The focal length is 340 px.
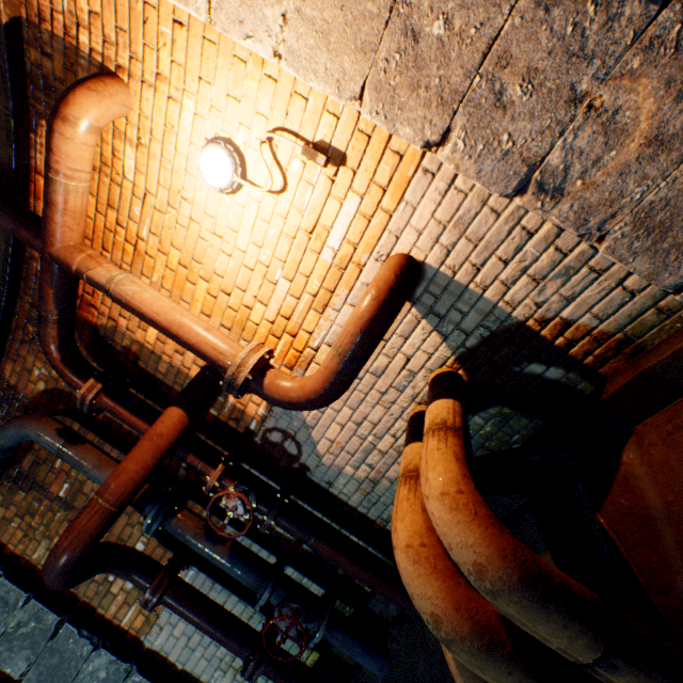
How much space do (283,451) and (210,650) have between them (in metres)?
2.23

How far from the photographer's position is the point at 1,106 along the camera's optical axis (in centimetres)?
225

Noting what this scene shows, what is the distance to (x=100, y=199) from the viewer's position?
243 centimetres

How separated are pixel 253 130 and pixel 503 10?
49.8 inches

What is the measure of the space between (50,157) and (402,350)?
232 cm

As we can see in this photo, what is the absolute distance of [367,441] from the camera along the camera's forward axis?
2.56m

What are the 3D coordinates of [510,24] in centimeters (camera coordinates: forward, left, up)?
(115, -57, 106)

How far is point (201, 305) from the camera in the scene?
254cm

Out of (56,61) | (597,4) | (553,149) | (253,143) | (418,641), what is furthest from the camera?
(418,641)

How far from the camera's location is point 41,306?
2422 mm

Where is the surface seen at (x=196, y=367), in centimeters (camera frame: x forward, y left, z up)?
(275, 117, -21)

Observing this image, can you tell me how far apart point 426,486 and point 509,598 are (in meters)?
0.41

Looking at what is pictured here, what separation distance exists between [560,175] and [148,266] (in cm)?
259

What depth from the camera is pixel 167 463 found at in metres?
3.09

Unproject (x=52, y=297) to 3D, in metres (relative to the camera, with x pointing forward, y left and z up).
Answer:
(2.37, 2.00, 0.31)

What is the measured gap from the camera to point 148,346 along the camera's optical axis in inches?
110

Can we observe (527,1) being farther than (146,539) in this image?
No

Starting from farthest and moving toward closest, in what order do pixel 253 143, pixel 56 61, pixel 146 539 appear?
pixel 146 539 → pixel 56 61 → pixel 253 143

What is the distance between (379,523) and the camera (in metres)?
2.78

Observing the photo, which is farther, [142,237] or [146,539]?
[146,539]

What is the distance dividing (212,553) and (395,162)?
3.07m

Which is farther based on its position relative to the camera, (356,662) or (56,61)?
(356,662)

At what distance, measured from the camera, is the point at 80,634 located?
3141mm
